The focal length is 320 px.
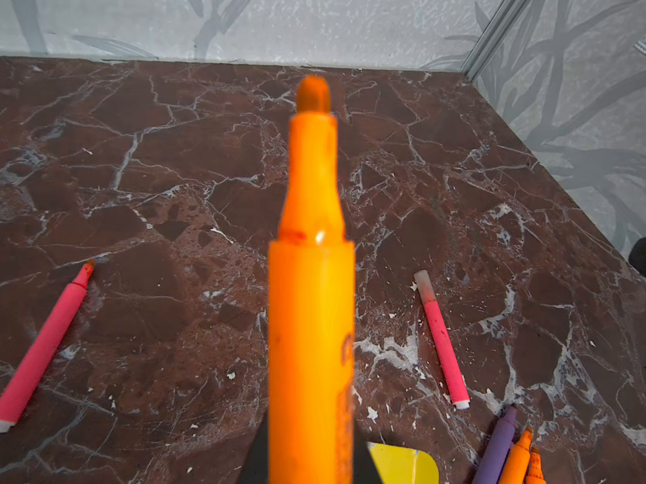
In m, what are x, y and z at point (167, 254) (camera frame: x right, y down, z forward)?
(-0.150, 0.011, 0.302)

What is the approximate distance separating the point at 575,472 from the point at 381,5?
0.660 meters

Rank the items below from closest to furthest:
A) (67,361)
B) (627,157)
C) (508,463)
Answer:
(67,361) < (508,463) < (627,157)

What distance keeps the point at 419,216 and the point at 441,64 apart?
47.2 centimetres

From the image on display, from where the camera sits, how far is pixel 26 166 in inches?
11.97

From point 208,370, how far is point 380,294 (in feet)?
0.617

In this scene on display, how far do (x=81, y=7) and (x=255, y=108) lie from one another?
24.1 centimetres

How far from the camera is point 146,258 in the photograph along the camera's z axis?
294mm

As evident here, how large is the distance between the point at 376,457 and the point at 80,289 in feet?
0.907

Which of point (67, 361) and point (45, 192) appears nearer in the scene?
point (67, 361)

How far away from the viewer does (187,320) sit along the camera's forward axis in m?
0.277

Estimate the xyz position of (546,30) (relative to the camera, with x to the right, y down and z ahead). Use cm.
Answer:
(43.1, -38.2, 63.3)

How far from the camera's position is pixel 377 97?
1.837ft

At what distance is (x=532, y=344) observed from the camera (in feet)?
1.249

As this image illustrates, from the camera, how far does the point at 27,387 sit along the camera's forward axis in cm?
21.2

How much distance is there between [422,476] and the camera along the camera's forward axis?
25.1cm

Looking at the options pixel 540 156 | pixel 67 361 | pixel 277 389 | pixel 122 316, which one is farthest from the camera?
pixel 540 156

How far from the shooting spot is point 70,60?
1.284ft

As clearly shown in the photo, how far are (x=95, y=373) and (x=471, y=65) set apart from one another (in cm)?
86.4

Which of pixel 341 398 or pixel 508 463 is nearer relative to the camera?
pixel 341 398

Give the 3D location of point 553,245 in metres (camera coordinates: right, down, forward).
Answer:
(0.344, 0.004, 0.492)

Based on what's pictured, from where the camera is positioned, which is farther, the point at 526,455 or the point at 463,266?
the point at 463,266

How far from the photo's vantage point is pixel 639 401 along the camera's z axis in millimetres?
385
